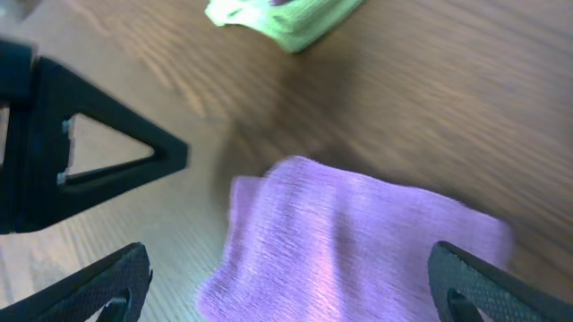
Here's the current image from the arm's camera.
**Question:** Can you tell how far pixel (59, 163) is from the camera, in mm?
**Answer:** 114

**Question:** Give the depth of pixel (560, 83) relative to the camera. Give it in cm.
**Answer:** 19.3

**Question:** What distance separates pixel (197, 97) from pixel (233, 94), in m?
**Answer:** 0.041

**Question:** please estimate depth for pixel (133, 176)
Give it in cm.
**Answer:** 14.7

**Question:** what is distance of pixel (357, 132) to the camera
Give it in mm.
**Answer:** 225

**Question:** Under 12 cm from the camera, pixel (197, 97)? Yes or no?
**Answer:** No.

